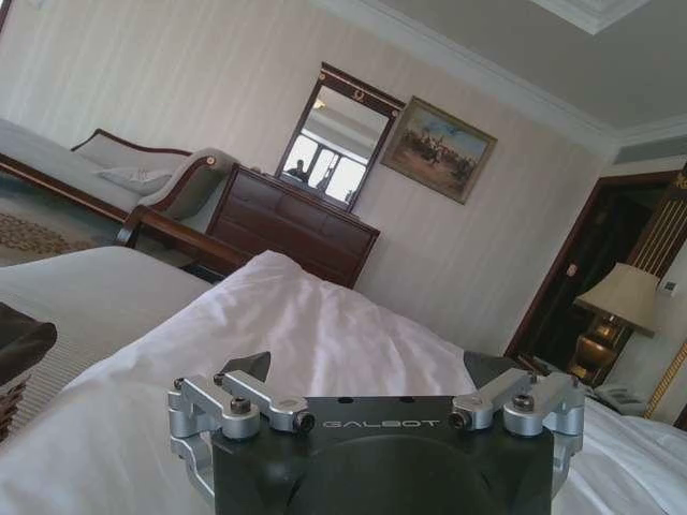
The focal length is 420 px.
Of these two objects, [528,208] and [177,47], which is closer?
[177,47]

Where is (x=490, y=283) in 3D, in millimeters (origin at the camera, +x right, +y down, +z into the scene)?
(1241, 185, 3639)

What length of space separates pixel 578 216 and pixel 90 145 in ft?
13.062

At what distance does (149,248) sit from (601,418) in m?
2.798

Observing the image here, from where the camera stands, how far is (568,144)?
138.45 inches

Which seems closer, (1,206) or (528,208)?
(1,206)

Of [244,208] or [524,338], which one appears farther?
[524,338]

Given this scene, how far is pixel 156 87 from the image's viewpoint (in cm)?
328.8

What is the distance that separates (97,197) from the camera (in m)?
2.680

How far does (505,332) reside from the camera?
3698 mm

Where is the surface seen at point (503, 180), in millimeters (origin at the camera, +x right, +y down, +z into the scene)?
(1322, -682, 3529)

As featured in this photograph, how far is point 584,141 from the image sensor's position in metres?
3.519

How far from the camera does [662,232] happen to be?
2.612 metres

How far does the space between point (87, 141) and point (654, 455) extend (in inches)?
150.30

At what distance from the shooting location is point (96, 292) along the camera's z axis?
1039 millimetres

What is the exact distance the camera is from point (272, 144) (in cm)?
339.3

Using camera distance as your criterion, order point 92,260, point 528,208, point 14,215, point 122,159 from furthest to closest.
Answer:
point 528,208
point 122,159
point 14,215
point 92,260

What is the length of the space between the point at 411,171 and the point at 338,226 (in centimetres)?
88.6

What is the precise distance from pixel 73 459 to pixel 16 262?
2.130m

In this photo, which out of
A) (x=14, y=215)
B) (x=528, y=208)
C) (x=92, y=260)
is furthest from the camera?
(x=528, y=208)

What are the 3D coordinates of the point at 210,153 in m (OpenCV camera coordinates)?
(-0.861, -0.693, 2.697)

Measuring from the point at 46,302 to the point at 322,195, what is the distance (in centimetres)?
266.1

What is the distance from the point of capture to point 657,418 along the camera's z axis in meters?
2.121
